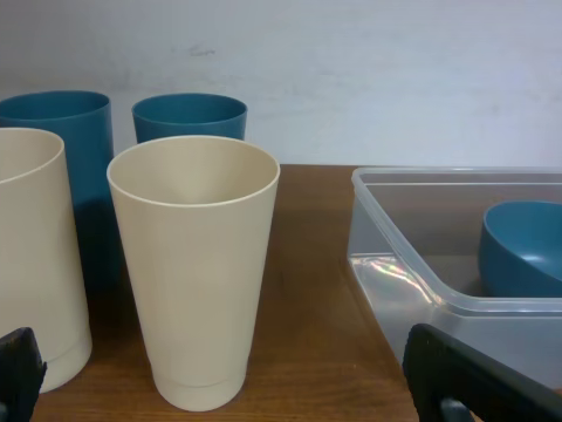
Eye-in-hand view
For the tool tip to get to the blue cup at (217, 107), move it 0.9 centimeters to the left, 0.8 centimeters up and 26.5 centimeters forward.
Along the gripper's pointing direction, the container at (419, 205) lies ahead of the fingertips by 27.9 centimeters.
With the gripper as reference, the container at (419, 205) sits to the right.
I need to move sideways to line up with the blue bowl at (539, 250), and the move is 32.1 centimeters to the right.
The remaining forward travel before the fingers are even with the blue bowl at (539, 250) is 26.0 centimeters.
